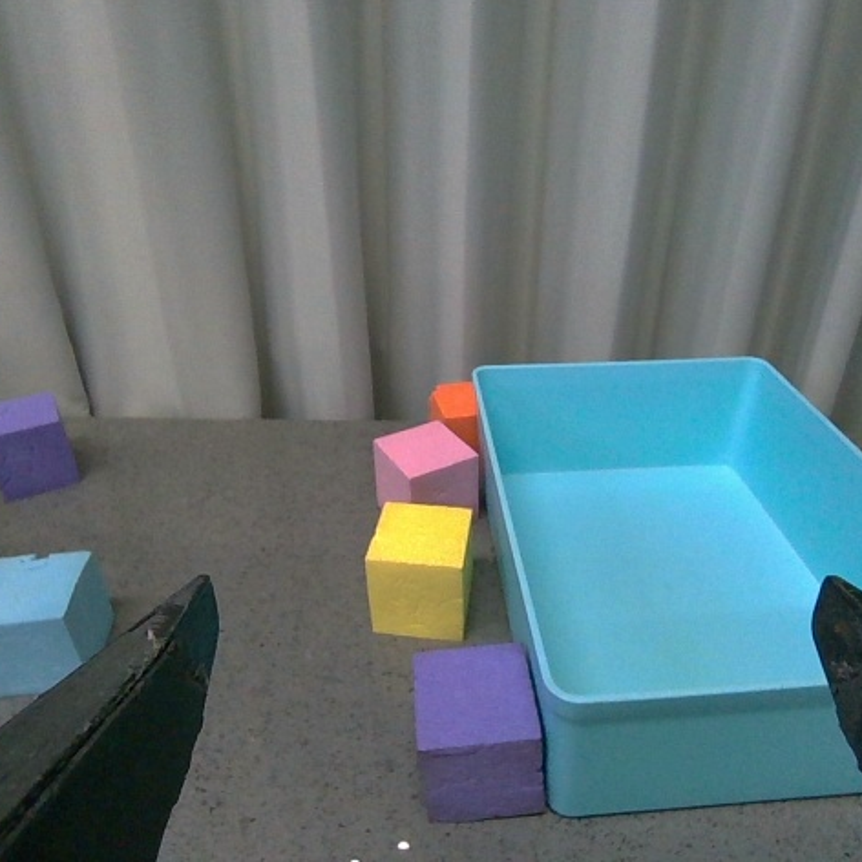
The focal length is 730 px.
If the marked blue block near (x=35, y=616) were nudged slightly to the left in the image, would the gap between it and the purple cube near (x=479, y=729) in the photo shrink? no
Reading this photo left to right like a line of text, which comes first, the purple cube near (x=479, y=729) or the marked blue block near (x=35, y=616)? the marked blue block
